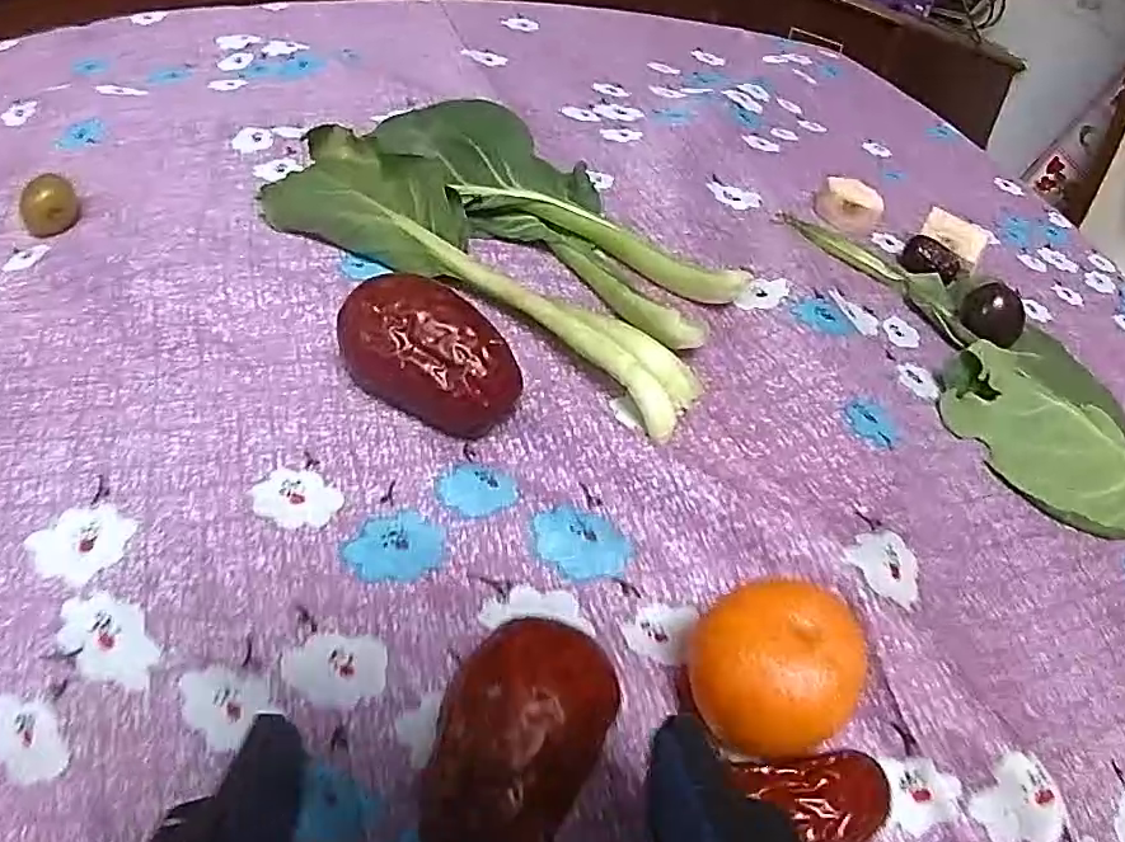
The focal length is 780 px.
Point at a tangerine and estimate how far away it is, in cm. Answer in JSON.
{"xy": [779, 659], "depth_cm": 13.4}
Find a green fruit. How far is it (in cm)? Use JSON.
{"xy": [48, 202], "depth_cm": 24.1}
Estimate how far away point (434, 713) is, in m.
0.151
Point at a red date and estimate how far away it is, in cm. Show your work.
Location: (519, 752)
Opposite edges: (438, 723), (588, 781)
Size in pixels = sqrt((588 - 438)**2 + (781 - 723)**2) = 161 px
Physical size ~ 2.7 cm
Distance = focal length * physical size / size in pixels = 780 * 2.7 / 161 = 13.1 cm
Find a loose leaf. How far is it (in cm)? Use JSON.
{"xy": [1053, 434], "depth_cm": 21.9}
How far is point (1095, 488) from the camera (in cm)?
21.1
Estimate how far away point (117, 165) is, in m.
0.287
